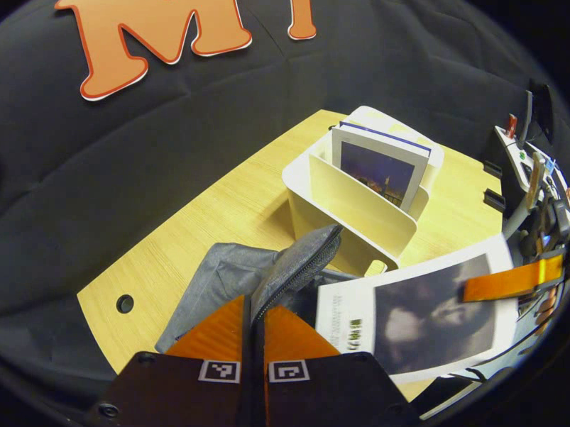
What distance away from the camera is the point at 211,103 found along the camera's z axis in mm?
448

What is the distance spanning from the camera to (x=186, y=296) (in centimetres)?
40.3

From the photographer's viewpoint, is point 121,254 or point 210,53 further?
point 121,254

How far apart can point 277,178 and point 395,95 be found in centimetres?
91.9

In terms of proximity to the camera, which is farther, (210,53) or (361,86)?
(361,86)

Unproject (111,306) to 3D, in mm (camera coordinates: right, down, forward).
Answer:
(-420, 277, 402)

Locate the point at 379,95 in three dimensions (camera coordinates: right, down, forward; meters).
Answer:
(0.523, -0.680, 0.965)

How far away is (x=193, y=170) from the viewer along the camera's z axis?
543 mm

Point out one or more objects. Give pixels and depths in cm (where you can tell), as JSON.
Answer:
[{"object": "book", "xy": [432, 317]}, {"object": "grey schoolbag", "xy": [219, 274], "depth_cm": 43.1}, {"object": "light wooden table", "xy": [219, 211], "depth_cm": 57.7}, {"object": "cream bookshelf", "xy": [354, 214], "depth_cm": 44.4}]

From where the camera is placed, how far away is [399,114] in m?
1.014

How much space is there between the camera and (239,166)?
0.687 meters

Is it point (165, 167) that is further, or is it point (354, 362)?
point (165, 167)

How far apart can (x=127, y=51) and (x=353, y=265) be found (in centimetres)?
59.4

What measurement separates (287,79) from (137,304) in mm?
830

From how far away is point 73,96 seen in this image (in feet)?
0.616

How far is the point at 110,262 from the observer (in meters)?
0.471

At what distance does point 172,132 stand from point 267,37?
1.258 ft

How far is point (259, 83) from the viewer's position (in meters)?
0.521
